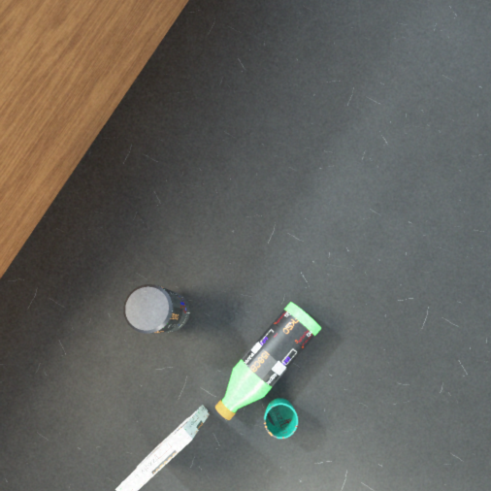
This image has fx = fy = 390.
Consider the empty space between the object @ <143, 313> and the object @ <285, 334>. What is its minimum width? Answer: 106 mm.
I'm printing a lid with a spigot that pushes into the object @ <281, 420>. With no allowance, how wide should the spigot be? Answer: 45 mm.
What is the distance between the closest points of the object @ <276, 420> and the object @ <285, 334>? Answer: 15 mm.
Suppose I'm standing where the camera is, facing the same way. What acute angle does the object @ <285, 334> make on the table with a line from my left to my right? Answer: 48 degrees.
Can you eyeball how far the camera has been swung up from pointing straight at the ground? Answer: 12 degrees.
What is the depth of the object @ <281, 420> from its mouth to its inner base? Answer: 48 mm.
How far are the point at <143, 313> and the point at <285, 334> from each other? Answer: 204 mm.
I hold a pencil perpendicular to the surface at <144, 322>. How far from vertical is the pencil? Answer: 0 degrees.
